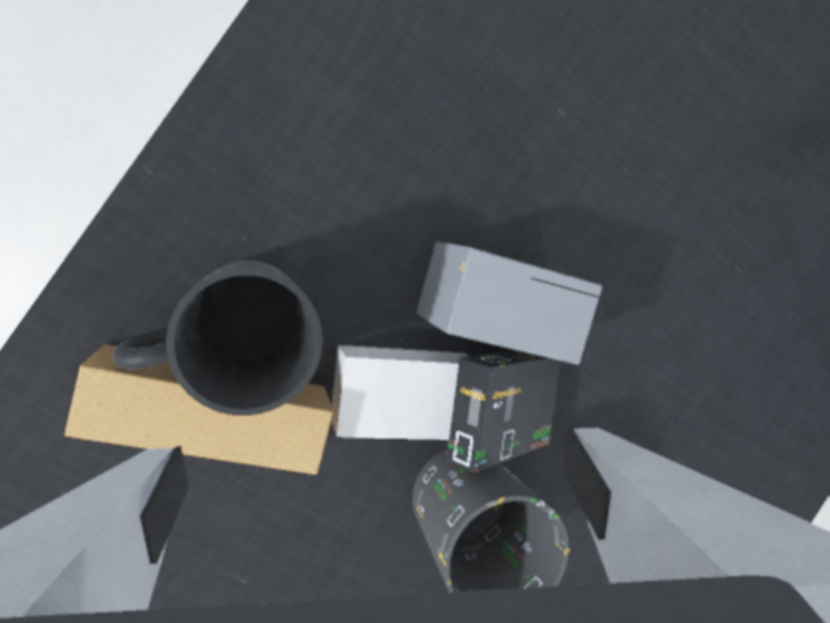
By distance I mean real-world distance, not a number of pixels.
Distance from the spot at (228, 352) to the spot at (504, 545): 8.7 in
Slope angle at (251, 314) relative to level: 0°
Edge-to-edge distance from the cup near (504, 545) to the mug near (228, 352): 4.7 in
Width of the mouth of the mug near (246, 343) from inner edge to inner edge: 2.5 in
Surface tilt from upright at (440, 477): 3°
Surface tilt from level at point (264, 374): 87°
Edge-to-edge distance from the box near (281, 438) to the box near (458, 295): 3.0 in
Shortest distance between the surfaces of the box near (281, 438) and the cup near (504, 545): 3.1 in
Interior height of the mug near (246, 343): 3.2 in
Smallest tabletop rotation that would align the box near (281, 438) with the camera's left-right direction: 16°
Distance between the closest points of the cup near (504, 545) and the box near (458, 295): 3.1 in
